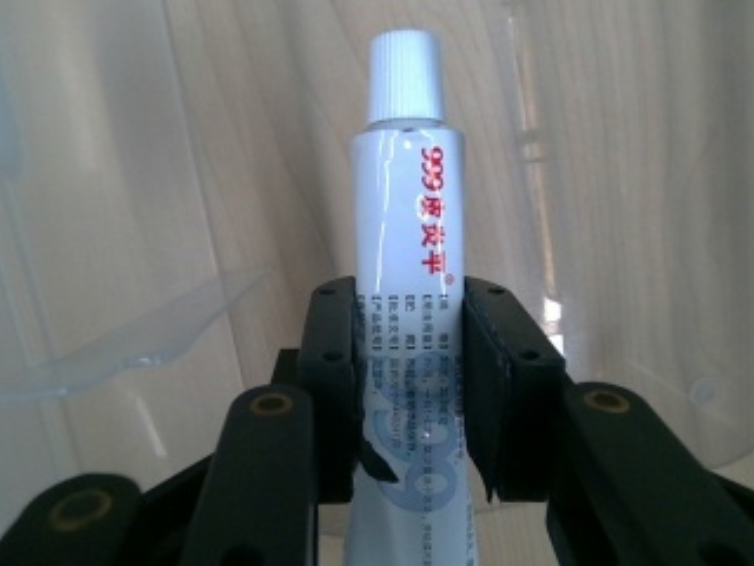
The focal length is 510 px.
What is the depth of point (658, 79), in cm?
15.0
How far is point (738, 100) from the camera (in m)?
0.152
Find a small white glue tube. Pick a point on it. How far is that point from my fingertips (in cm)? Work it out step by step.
Where the fingertips would meet: at (404, 313), depth ≈ 11.2 cm
Small white glue tube: at (411, 505), depth ≈ 8.7 cm
Ahead = object depth − fingertip depth = 8.7 − 11.2 = -2.5 cm
Right of the fingertips ≈ -0.1 cm
Down from the fingertips ≈ 3.1 cm
Distance = √(ahead² + right² + down²) = √((-2.5)² + (-0.1)² + 3.1²) = 4.0 cm
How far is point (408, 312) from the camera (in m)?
0.089
